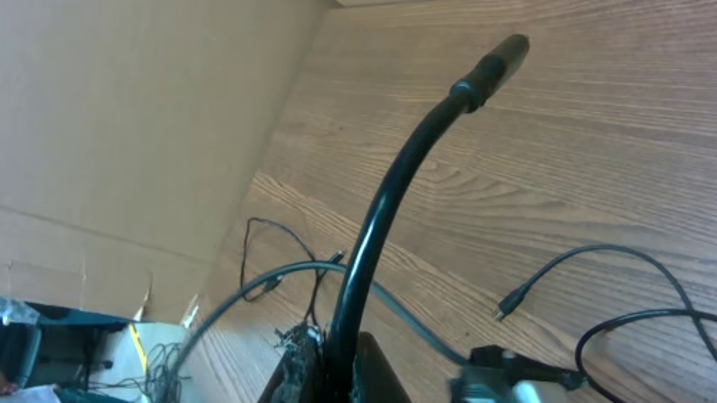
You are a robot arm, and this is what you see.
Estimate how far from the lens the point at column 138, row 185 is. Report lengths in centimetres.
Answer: Estimated at 86.8 cm.
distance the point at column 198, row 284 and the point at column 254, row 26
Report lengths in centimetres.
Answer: About 54.9 cm, straight-line.
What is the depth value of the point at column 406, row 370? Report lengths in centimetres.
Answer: 56.5 cm from the camera.
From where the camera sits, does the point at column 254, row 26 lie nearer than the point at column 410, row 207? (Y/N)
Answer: N
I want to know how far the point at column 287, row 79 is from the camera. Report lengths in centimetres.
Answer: Close to 98.7 cm.
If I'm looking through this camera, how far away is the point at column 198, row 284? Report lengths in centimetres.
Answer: About 98.7 cm from the camera.
